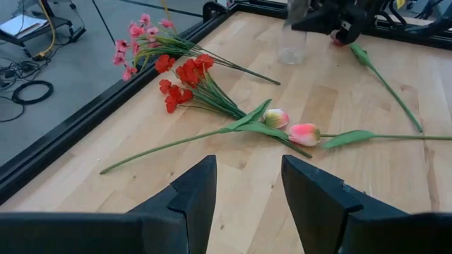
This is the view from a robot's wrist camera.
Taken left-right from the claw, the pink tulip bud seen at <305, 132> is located 0.102 m right.
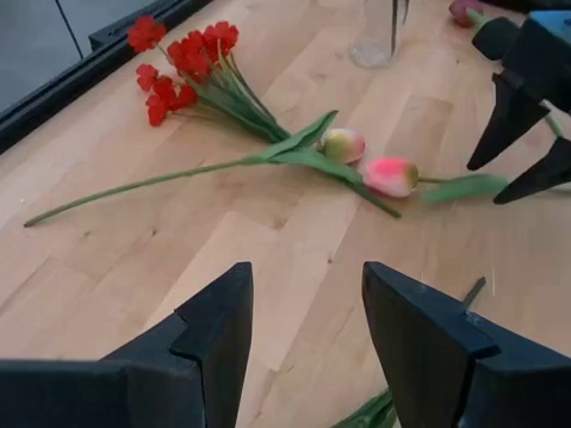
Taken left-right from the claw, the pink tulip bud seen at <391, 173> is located 0.089 m right.
